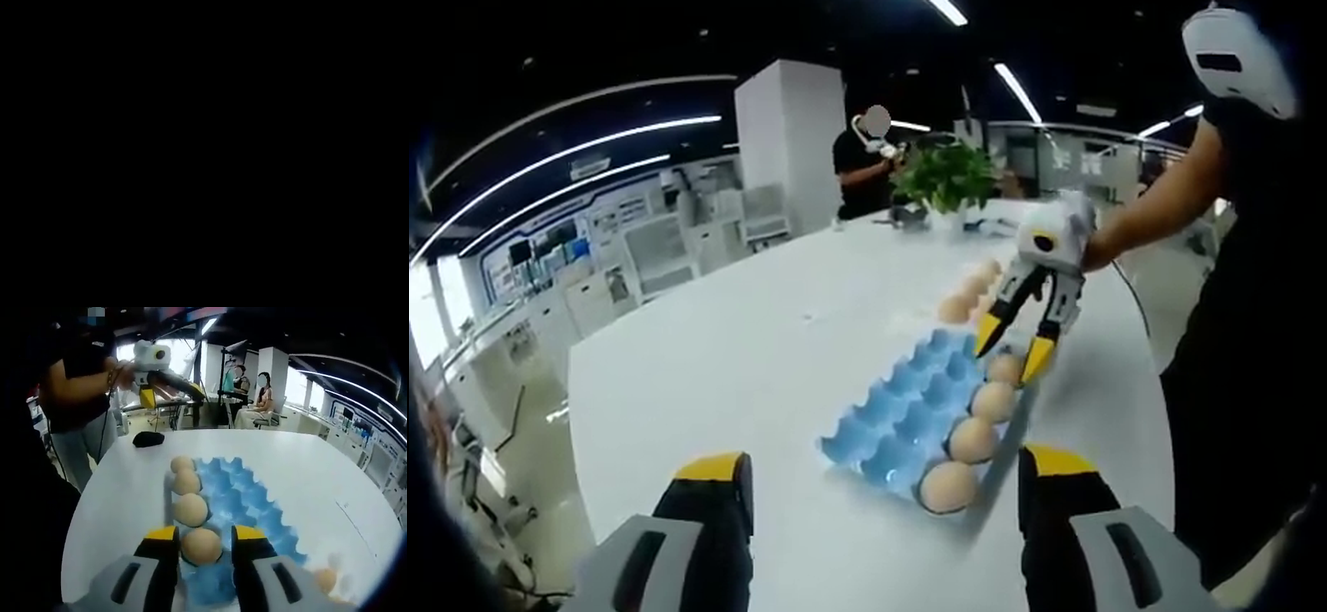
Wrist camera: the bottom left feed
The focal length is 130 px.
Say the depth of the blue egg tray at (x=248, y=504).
Close to 18 centimeters.
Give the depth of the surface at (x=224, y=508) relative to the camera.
Estimated at 17 centimeters.
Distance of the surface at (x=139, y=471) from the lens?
Maybe 27 centimeters.
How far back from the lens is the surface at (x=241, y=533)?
Maybe 9 centimeters.
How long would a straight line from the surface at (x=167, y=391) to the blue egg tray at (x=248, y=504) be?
It comes to 29 centimeters.
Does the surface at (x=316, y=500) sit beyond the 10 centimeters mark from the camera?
yes
